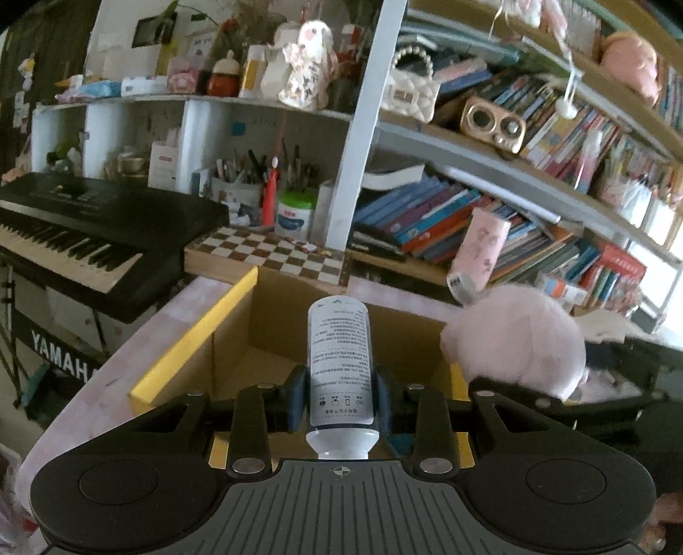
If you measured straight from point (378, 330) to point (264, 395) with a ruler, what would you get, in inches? Roughly 10.3 inches in a straight line.
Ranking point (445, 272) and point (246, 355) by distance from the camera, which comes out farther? Point (445, 272) sits farther back.
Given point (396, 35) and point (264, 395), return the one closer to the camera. Point (264, 395) is in front.
